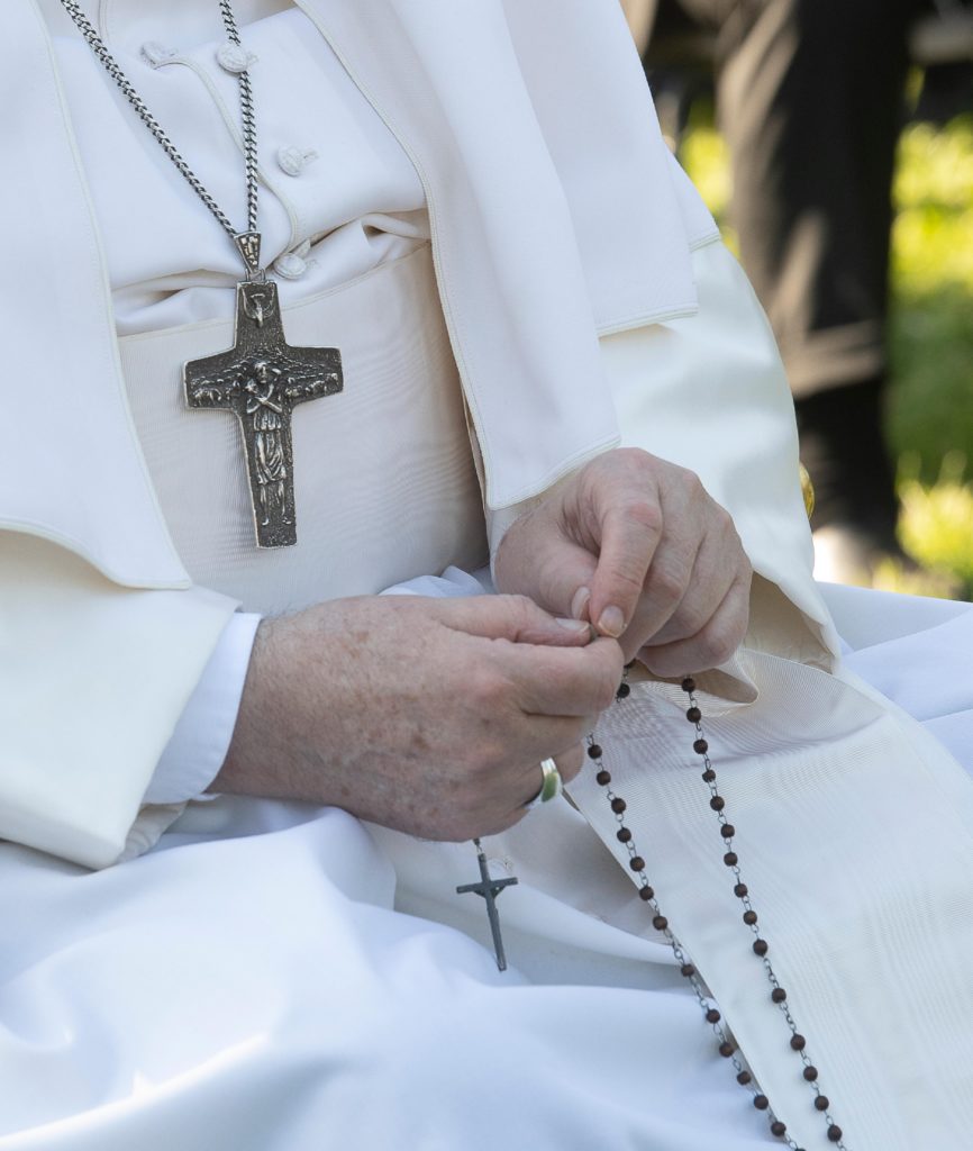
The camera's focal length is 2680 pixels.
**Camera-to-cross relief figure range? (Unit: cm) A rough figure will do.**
roughly 99 centimeters

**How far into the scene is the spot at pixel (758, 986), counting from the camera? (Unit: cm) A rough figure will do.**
roughly 95 centimeters

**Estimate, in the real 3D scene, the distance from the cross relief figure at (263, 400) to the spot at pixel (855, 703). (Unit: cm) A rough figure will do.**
roughly 27 centimeters

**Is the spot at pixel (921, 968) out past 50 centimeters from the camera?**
yes

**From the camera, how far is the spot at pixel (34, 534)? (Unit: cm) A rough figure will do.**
roughly 90 centimeters

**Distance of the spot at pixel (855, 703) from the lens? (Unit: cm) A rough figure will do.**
roughly 106 centimeters

